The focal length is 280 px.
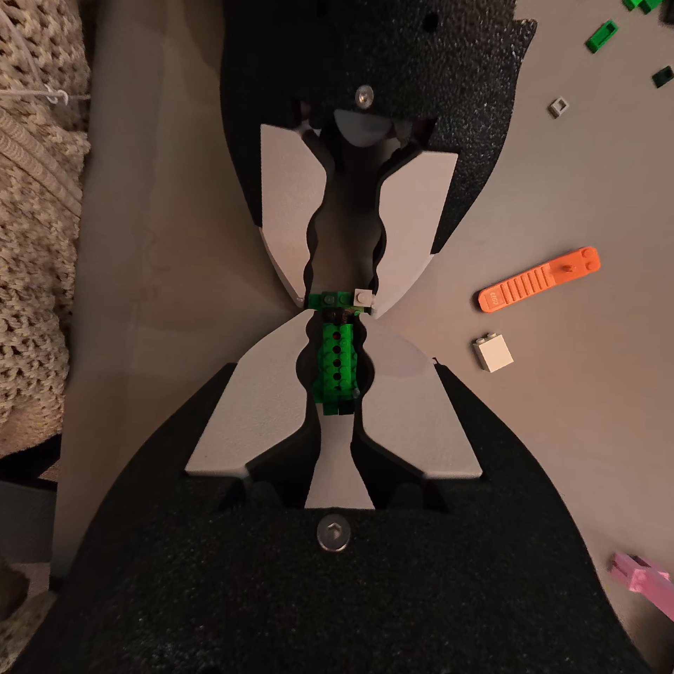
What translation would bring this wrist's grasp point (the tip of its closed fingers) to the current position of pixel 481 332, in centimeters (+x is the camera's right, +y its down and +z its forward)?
(9.4, 0.7, 4.1)

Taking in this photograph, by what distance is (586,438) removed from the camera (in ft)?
0.632

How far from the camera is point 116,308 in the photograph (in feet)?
0.576

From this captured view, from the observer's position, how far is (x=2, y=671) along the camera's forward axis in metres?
0.139

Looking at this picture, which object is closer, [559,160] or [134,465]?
[134,465]

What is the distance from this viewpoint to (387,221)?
12.1 centimetres

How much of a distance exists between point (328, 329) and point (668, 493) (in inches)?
10.49

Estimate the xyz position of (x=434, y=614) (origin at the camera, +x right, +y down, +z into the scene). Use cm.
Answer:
(1.4, 4.0, 4.1)

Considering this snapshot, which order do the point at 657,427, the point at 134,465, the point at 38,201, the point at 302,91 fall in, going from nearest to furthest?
the point at 134,465
the point at 302,91
the point at 38,201
the point at 657,427

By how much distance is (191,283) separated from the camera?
176 mm

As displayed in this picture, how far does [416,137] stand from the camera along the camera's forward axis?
0.109m

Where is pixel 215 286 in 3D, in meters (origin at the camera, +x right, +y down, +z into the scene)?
(-0.076, -0.031, 0.176)

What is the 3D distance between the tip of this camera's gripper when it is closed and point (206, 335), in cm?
9.0

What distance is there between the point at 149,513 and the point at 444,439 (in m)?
0.066

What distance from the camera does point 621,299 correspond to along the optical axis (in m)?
0.183

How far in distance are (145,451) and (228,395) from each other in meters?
0.023

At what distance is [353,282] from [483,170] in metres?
0.090

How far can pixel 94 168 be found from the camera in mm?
167

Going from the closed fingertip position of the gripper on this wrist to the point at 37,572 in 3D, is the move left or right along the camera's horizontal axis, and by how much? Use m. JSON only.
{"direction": "left", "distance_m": 0.339}

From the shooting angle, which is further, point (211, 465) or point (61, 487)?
point (61, 487)

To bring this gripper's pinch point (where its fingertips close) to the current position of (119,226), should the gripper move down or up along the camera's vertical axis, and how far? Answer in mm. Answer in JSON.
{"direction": "up", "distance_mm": 57}

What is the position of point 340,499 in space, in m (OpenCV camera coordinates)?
(0.003, 0.111, 0.193)

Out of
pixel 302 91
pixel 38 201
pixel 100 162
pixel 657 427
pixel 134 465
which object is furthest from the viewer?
pixel 657 427

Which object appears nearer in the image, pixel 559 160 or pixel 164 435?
pixel 164 435

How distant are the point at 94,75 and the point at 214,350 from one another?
6.70 inches

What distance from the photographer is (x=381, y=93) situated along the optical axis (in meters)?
0.089

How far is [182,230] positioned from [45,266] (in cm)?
6.8
